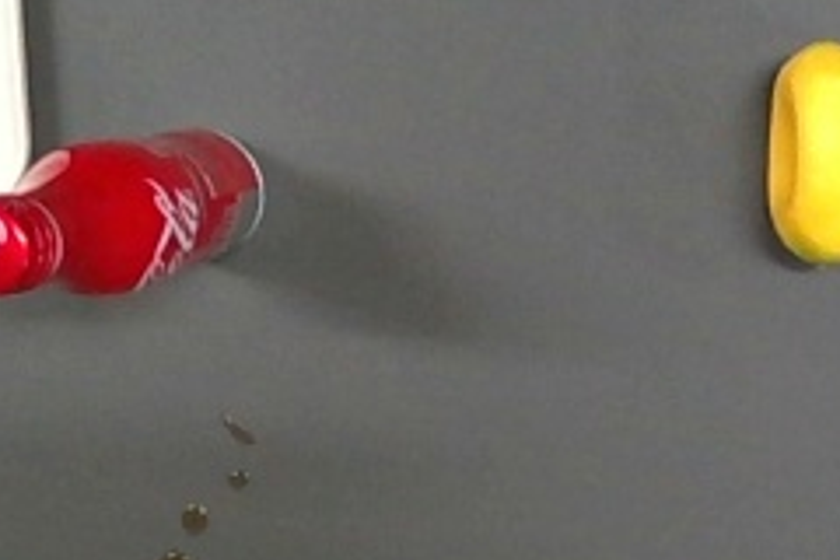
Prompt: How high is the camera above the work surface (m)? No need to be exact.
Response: About 0.55m.

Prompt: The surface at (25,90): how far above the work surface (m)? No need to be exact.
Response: About 0.00m.

